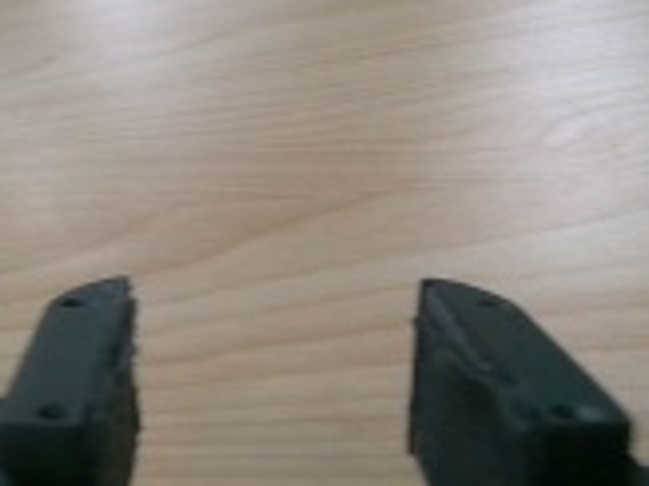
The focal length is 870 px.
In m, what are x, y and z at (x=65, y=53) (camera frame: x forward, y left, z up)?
(0.307, 0.094, 0.068)

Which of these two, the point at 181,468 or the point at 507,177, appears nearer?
the point at 181,468

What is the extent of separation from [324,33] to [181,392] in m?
0.15

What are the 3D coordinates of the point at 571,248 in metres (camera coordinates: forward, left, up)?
(0.185, -0.049, -0.002)

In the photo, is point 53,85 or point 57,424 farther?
point 53,85

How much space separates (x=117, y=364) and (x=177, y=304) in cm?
10.8

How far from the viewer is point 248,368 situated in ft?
0.57

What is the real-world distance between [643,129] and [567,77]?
0.03 metres

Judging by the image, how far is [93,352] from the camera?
0.08 meters

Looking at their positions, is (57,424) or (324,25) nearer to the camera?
(57,424)

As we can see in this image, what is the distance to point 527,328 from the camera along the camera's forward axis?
0.294ft

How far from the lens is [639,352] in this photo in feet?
0.53

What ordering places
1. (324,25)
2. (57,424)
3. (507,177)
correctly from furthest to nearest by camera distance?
(324,25) > (507,177) > (57,424)

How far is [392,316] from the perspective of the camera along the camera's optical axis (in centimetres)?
17.8

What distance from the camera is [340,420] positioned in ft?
0.52

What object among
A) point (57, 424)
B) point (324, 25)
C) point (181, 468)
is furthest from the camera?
point (324, 25)

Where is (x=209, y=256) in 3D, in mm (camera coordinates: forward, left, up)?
(202, 28, -3)

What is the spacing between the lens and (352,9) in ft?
0.95

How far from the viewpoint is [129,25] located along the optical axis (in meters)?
0.32

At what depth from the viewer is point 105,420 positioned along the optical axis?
0.07 m

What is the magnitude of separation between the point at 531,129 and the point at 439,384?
5.50 inches

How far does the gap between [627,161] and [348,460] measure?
3.88 inches

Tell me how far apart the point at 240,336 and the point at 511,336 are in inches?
3.92
